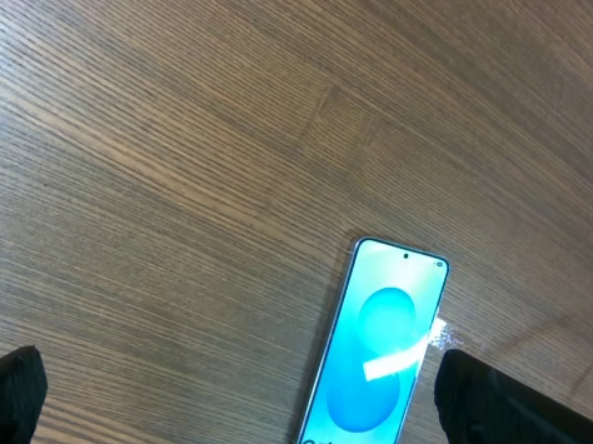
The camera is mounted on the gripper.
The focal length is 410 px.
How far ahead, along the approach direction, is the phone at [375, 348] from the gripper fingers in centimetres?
12.2 cm
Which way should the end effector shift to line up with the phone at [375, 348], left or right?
right
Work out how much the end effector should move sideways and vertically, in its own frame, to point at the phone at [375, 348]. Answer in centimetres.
right by 8.0 cm, then down by 10.6 cm
